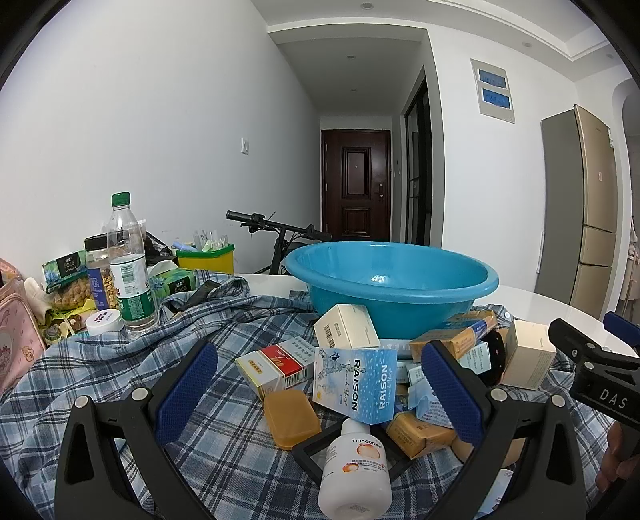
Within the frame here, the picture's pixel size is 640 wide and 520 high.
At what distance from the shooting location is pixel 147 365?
0.692 ft

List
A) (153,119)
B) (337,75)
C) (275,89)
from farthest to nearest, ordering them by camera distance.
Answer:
1. (337,75)
2. (275,89)
3. (153,119)

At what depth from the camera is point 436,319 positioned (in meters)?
0.260

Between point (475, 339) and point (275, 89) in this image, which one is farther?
point (275, 89)

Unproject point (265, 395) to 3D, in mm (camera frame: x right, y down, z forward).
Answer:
(-53, 124, 218)

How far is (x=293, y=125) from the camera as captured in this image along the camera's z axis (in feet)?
7.408

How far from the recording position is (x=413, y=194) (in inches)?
108.69

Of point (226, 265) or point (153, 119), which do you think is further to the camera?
point (153, 119)

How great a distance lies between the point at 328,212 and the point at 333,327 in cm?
417.6

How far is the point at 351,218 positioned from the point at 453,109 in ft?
9.927

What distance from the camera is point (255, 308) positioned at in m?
0.372

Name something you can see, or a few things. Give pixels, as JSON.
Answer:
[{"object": "blue basin", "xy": [400, 288]}]

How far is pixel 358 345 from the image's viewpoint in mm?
230

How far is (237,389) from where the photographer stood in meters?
0.230

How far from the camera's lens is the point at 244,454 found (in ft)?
0.498

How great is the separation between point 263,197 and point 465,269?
157.9cm

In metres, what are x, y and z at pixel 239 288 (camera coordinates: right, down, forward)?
(-0.162, 0.038, 0.480)

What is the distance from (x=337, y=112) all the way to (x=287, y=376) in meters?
4.350
